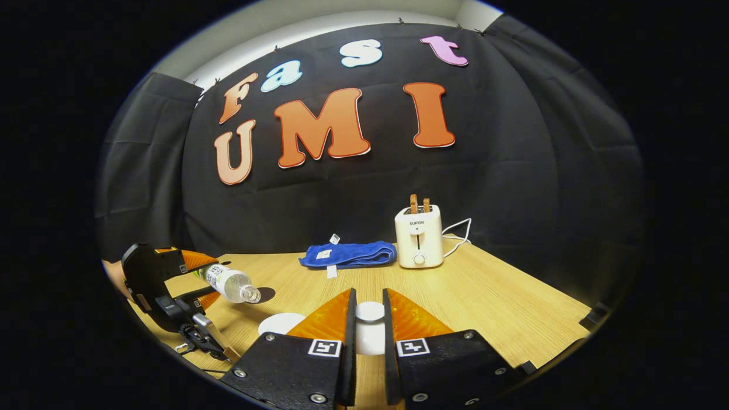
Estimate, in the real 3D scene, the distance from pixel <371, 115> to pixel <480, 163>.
414 mm
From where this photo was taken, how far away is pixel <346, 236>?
655 mm
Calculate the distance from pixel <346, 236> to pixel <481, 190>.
515 mm
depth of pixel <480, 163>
535 mm
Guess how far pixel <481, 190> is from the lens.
551 mm
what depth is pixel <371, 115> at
567 mm
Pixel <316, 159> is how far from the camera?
609 mm
